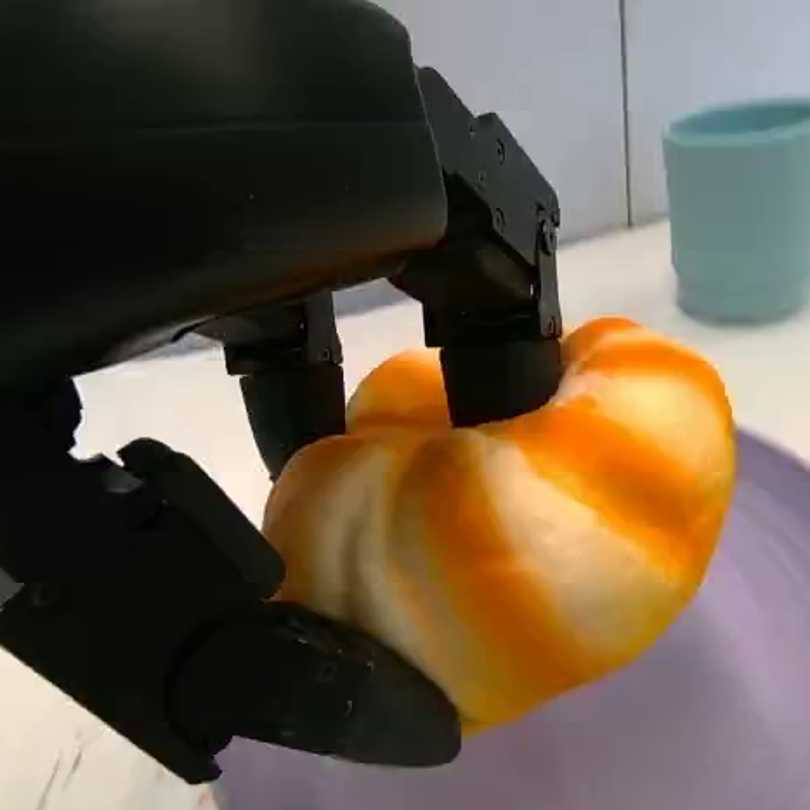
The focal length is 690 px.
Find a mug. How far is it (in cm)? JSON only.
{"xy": [750, 165], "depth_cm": 30.5}
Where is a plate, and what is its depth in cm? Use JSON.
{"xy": [777, 715], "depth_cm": 18.0}
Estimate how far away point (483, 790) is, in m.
0.178
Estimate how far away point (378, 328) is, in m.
0.442
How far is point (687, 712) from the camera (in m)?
0.186
